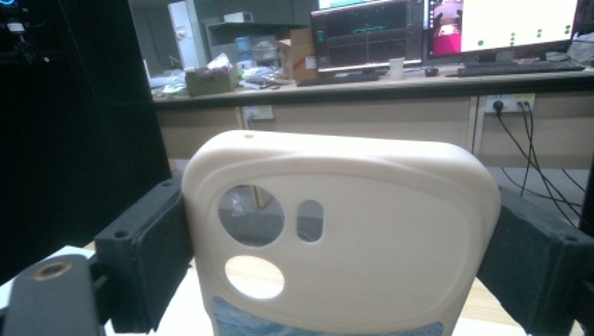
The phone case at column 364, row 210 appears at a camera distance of 0.08 metres.
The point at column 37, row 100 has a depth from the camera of 1.19 metres.
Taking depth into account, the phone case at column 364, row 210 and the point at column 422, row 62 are 1.83 metres apart.
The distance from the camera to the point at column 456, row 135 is 1.41 metres.
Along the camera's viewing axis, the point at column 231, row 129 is 1.80 metres out.
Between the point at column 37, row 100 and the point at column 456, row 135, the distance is 1.78 metres.
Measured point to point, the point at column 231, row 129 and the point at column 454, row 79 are 1.18 metres apart.
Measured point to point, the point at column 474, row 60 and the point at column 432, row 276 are 1.88 metres apart.
